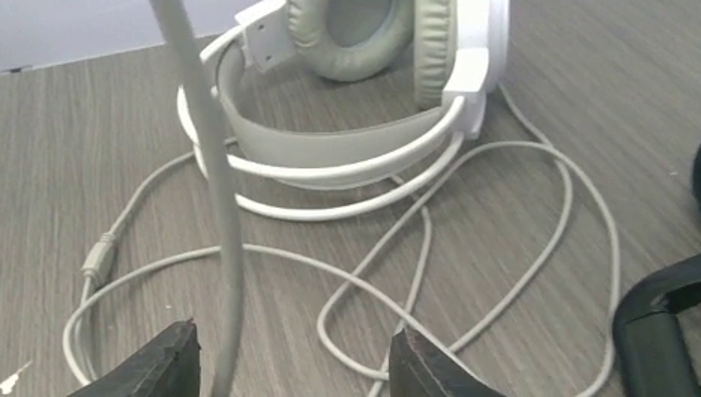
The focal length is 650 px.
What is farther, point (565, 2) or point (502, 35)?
point (565, 2)

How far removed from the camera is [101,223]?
0.374 metres

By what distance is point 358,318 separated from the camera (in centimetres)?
31.2

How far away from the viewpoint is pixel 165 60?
1.720 ft

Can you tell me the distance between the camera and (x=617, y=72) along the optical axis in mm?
478

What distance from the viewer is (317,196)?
1.265 feet

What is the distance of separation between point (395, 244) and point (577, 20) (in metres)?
0.296

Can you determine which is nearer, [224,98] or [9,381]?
[9,381]

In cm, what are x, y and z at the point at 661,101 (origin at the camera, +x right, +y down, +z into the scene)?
(20.3, -6.2, 44.9)

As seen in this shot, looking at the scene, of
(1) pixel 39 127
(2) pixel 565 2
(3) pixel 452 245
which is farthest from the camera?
(2) pixel 565 2

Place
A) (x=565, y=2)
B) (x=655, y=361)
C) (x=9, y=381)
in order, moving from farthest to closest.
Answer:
1. (x=565, y=2)
2. (x=9, y=381)
3. (x=655, y=361)

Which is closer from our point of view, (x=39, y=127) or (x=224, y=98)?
(x=224, y=98)

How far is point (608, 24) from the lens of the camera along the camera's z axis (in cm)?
53.4

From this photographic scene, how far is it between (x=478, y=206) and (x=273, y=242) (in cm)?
11.7

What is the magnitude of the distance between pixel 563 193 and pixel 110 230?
25.7cm

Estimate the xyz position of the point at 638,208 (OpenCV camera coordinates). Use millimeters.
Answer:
(157, 6, 367)

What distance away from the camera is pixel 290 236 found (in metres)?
0.359

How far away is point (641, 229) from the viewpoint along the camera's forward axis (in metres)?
0.354

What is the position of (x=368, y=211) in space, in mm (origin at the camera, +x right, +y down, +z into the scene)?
(9, 8, 361)

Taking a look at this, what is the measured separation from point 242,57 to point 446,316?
0.781 ft

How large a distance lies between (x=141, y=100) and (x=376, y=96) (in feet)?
0.564

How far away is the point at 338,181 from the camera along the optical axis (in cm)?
35.4

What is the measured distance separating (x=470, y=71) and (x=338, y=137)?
0.087m
